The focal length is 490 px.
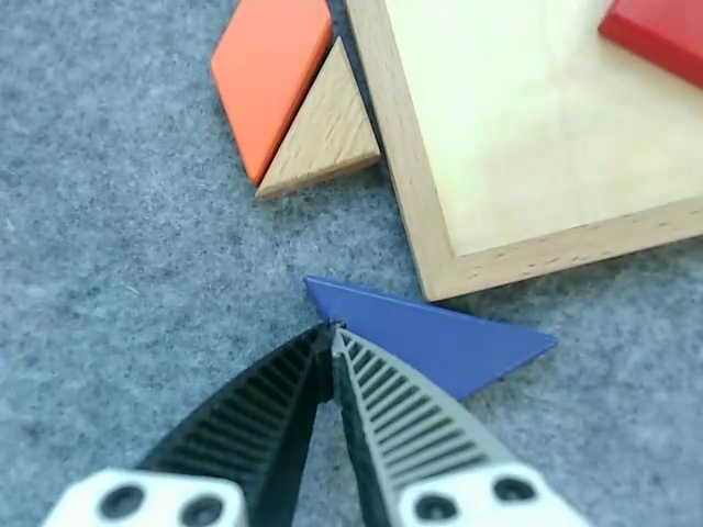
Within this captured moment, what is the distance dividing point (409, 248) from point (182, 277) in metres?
0.062

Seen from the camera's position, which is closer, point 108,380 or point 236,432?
point 236,432

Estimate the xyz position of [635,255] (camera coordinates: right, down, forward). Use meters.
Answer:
(0.074, -0.002, 0.130)

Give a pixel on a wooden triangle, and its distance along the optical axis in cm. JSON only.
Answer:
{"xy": [323, 132], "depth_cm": 12.7}

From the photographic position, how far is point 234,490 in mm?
74

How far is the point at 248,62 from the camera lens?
0.425 feet

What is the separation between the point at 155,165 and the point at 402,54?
7.4cm

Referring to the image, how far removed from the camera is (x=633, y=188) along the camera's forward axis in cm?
12.9

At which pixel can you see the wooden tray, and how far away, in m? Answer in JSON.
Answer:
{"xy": [412, 209], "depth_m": 0.125}

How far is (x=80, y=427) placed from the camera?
0.133 m

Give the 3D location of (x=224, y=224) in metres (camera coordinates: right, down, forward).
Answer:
(-0.035, -0.011, 0.136)

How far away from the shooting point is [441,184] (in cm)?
13.1

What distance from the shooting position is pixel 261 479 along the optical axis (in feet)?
0.264

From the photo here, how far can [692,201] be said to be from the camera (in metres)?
0.121

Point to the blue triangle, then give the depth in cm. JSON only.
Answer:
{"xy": [439, 342], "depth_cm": 12.1}

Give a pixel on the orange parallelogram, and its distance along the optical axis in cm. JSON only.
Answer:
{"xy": [269, 70], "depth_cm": 12.9}

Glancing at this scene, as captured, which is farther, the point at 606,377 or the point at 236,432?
the point at 606,377

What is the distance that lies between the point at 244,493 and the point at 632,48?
138mm

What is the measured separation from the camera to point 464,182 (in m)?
0.131

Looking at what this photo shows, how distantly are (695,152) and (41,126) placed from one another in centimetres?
17.7

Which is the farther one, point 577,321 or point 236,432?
point 577,321
